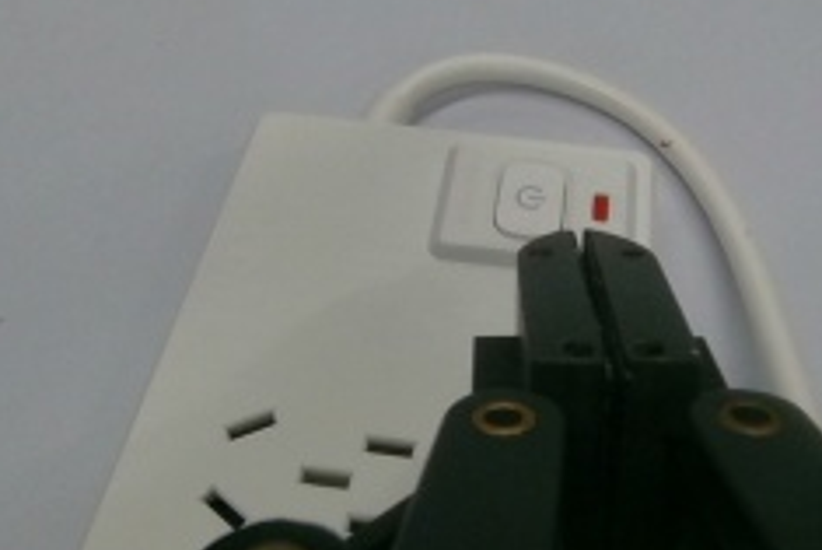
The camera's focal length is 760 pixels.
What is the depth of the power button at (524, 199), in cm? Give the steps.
True size ≈ 1.3 cm
Endpoints: (498, 199), (564, 199)
Size in the image = 564 - 498 = 66 px
Distance = focal length × true size / size in the image = 760 × 1.3 / 66 = 15.0 cm
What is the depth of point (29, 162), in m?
0.187
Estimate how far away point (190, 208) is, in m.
0.180
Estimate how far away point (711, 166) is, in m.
0.191
